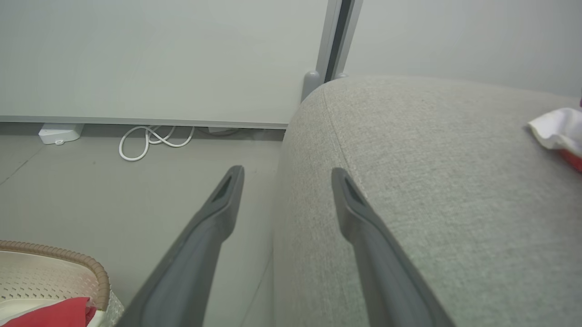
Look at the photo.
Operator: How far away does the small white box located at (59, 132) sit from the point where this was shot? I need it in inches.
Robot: around 23.7 inches
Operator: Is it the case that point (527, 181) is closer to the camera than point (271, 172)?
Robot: yes
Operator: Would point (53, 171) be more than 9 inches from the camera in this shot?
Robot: yes
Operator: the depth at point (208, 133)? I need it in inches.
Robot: around 28.0 inches
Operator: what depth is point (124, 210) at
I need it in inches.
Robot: around 19.0 inches
